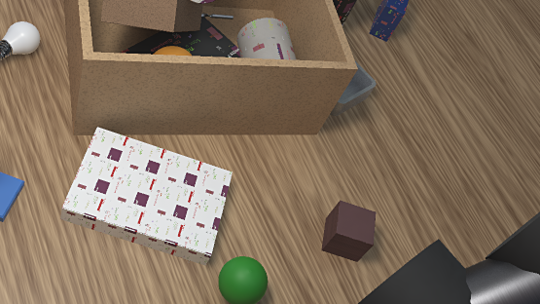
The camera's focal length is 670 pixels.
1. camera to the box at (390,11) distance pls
1.264 metres
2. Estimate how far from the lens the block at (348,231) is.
0.964 metres
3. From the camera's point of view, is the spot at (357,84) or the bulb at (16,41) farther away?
the spot at (357,84)
